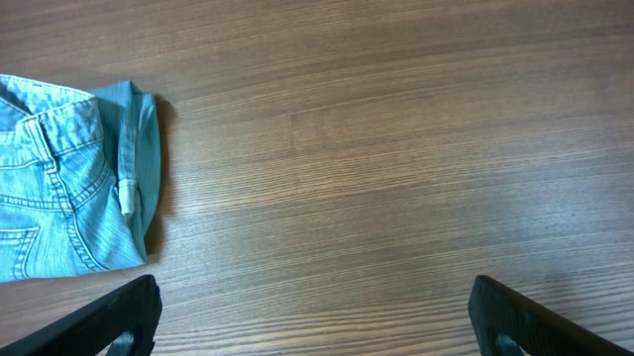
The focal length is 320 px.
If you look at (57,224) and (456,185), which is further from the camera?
(456,185)

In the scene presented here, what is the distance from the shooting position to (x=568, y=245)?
0.348m

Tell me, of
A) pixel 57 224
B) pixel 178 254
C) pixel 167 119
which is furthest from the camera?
pixel 167 119

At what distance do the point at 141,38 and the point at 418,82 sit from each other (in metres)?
0.346

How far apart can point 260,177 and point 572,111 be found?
37.6 cm

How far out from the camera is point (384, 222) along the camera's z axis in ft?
1.160

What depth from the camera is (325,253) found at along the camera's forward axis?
347 millimetres

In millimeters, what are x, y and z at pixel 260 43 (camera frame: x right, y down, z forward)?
(-72, -168, 395)

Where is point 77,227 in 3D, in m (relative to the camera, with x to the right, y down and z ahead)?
(-0.218, 0.045, 0.289)

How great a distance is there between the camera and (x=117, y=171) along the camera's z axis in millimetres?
318

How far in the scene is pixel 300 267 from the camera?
345mm

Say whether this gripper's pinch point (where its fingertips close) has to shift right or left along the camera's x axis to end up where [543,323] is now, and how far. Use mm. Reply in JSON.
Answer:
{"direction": "right", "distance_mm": 48}

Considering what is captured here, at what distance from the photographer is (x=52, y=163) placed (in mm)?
284

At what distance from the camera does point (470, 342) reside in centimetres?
33.0

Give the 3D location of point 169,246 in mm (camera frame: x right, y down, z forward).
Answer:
(-161, 74, 349)

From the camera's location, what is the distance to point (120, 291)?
7.9 centimetres

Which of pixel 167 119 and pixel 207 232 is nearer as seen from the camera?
pixel 207 232

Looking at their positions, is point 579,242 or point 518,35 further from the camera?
point 518,35

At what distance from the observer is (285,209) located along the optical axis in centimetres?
35.6

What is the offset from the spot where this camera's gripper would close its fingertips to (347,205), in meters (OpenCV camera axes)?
(0.033, -0.005, 0.262)

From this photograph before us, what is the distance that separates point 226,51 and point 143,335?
0.371m

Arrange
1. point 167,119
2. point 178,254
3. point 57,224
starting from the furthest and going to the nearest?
point 167,119 → point 178,254 → point 57,224

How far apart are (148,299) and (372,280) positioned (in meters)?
0.284

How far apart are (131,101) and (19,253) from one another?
0.174m

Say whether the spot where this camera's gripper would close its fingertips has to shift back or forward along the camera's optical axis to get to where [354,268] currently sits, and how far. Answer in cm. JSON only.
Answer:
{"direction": "forward", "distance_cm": 24.9}

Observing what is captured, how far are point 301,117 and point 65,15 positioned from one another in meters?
0.330

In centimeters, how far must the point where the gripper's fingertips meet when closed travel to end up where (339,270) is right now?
25.8
